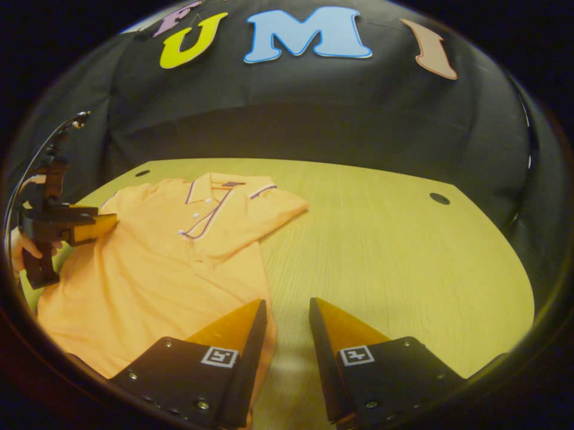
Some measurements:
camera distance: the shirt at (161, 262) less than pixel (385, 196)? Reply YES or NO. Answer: YES
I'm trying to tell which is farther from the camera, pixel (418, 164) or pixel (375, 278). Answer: I'd go with pixel (418, 164).
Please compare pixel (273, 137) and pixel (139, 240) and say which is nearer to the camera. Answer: The closer one is pixel (139, 240).
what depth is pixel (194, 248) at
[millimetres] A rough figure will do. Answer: 195 millimeters.
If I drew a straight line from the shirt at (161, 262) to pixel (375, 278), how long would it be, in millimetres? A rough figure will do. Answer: approx 241 millimeters
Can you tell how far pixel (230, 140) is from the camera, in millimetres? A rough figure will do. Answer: Its depth is about 518 millimeters.
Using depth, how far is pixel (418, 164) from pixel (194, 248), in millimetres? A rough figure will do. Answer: Estimated: 563 millimeters.
